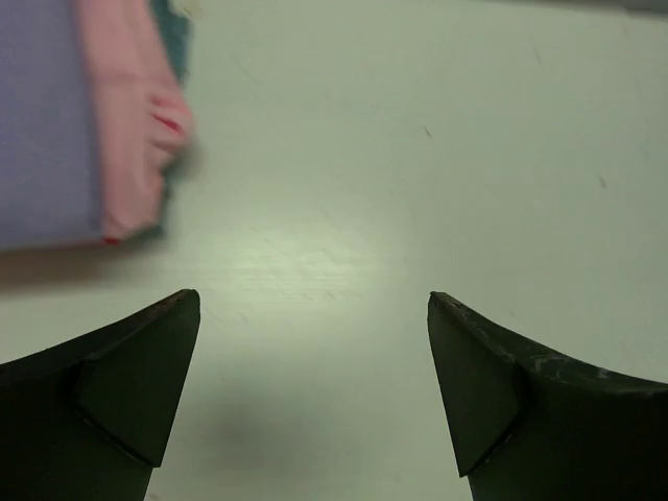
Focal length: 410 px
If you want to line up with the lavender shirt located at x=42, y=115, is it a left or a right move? left
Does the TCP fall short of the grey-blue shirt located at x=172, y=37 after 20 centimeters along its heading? yes
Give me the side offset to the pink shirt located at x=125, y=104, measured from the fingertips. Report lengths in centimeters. left: 12.4 centimeters
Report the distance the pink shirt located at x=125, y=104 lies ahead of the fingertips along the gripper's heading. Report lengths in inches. approx. 6.1 inches
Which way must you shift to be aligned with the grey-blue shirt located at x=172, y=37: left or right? left
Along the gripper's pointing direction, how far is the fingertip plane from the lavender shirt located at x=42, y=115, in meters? approx. 0.137 meters
